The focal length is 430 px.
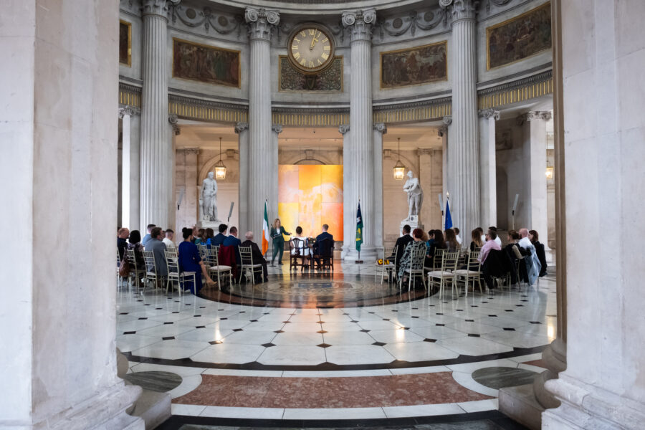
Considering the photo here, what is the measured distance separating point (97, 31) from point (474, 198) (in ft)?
43.6

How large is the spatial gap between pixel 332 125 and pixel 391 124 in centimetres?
222

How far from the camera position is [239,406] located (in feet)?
9.91

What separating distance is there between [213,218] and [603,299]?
13.9m

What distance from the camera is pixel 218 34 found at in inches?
608

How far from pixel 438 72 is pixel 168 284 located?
11.9 meters

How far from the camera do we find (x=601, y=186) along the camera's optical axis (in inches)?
82.4

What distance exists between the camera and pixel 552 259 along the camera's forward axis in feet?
49.1

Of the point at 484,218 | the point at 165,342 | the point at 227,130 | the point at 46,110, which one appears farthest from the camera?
the point at 227,130

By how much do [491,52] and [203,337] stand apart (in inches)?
519

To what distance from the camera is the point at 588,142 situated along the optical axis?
2.17 metres

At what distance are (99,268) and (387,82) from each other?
15.1 m

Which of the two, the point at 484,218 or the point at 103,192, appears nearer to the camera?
the point at 103,192

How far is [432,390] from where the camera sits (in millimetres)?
3305

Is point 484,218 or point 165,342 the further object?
point 484,218

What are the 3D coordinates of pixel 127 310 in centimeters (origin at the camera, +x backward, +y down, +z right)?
(-663, 148, -301)

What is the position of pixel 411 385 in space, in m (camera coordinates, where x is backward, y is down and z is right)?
(-3.44, 1.36, 0.71)

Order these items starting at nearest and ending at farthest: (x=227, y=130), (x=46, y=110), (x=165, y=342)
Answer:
(x=46, y=110) < (x=165, y=342) < (x=227, y=130)

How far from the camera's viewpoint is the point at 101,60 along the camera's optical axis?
225 cm

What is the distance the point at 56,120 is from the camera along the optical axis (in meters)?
1.96

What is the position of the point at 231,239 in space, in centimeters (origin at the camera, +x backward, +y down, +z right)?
(-942, 54, -199)

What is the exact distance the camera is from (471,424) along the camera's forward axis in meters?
2.72

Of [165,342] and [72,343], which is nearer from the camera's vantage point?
[72,343]
